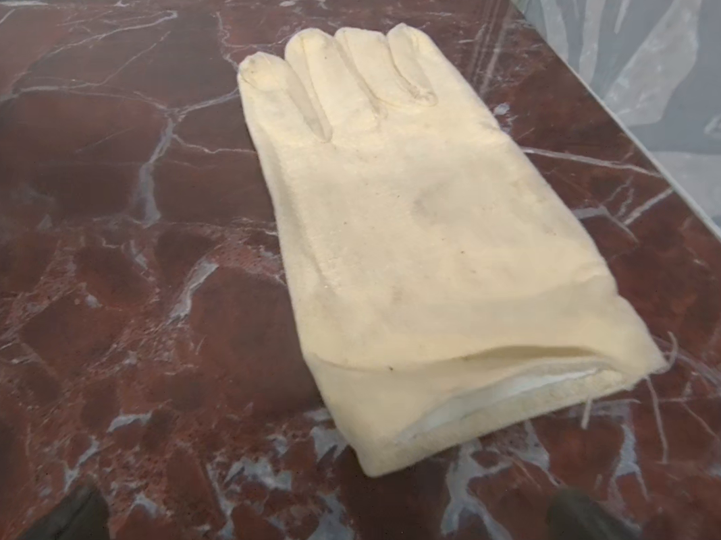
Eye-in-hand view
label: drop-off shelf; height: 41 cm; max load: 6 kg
[request] Give me the depth of the spot at [343, 174]. Round it.
[reply] 23 centimetres
[request] Estimate the camera's range to the cream glove @ [414, 230]. Round it.
[reply] 22 centimetres
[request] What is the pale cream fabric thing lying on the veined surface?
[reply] A glove
[request] Based on this photo, what's the distance between the spot at [443, 199] and the spot at [291, 495]? Round it.
[reply] 14 centimetres
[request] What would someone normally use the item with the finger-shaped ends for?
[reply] It is worn on a hand to cover and protect it.
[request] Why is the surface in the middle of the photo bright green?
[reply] It isn't green; it's dark reddish-brown.
[request] Does the spot at [443, 199] or the spot at [493, 301] sit farther from the camera?
[reply] The spot at [443, 199]
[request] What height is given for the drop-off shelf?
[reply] The drop-off shelf's height is given as 41 cm.
